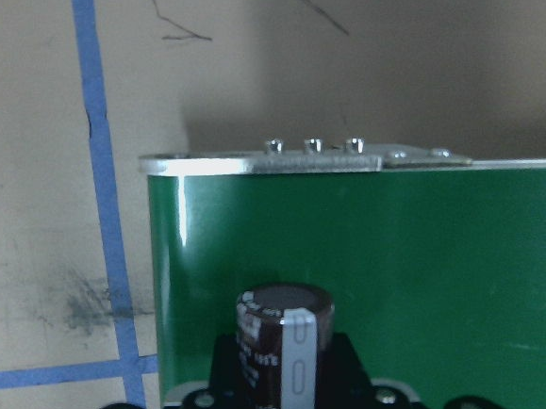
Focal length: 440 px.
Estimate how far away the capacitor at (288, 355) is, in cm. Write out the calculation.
Actual span ≈ 2.7 cm
Edges: (239, 355), (326, 355)
Apparent span = 326 - 239 = 87 px
Distance = focal length · actual span / apparent span = 440 · 2.7 / 87 = 13.7 cm
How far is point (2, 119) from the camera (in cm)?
20.6
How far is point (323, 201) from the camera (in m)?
0.152
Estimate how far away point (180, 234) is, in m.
0.150
